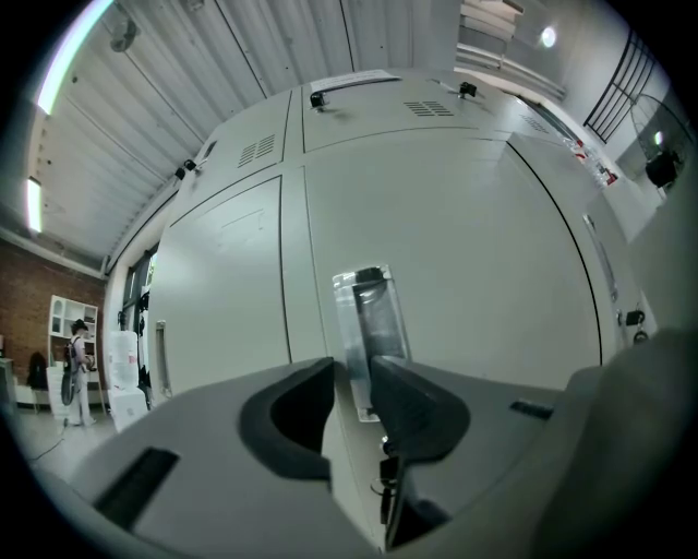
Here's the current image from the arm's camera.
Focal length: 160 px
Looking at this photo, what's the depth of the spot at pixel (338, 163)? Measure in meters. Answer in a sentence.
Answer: The spot at pixel (338, 163) is at a depth of 0.160 meters.
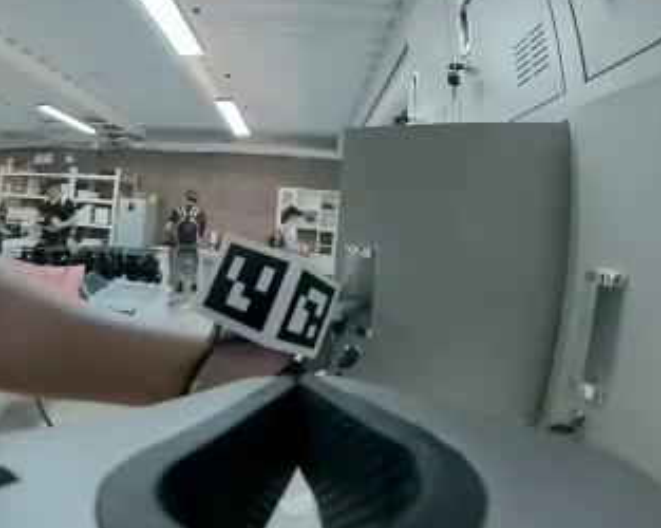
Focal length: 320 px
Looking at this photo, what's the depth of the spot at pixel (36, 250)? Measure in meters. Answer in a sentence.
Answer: The spot at pixel (36, 250) is at a depth of 2.189 meters.
